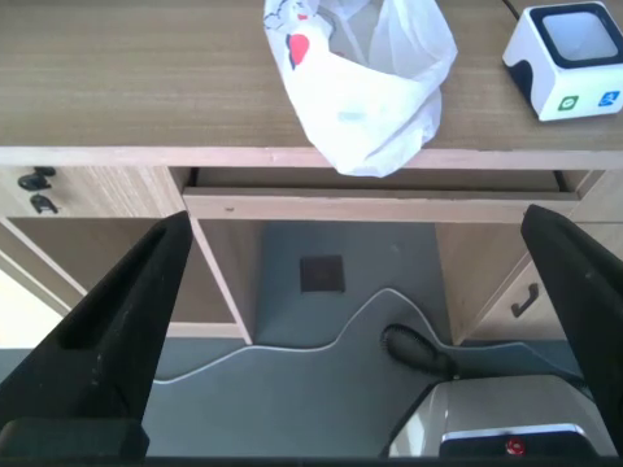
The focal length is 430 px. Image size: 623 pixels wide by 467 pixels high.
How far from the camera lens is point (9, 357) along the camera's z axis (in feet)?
3.422

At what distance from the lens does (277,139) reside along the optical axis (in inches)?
17.59

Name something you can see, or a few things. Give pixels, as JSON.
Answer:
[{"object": "bag", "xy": [361, 65]}]

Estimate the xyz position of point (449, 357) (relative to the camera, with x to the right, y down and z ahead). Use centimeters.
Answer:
(33.0, 29.8, 101.5)

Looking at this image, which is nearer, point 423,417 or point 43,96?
point 43,96

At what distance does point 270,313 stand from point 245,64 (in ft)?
2.293

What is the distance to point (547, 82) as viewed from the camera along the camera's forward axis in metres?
0.434

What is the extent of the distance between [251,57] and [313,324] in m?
0.704

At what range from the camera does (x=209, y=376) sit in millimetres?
998

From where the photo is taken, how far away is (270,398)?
0.968 metres

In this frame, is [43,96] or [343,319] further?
[343,319]

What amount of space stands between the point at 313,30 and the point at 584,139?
1.005 feet

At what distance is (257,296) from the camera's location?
3.562 ft

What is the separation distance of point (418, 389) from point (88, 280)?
0.739 metres

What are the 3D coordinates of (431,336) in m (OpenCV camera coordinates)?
(0.293, 0.254, 1.042)

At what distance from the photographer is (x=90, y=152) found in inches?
17.59

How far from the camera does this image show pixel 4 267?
0.668 meters

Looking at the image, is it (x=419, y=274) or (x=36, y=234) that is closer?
(x=36, y=234)
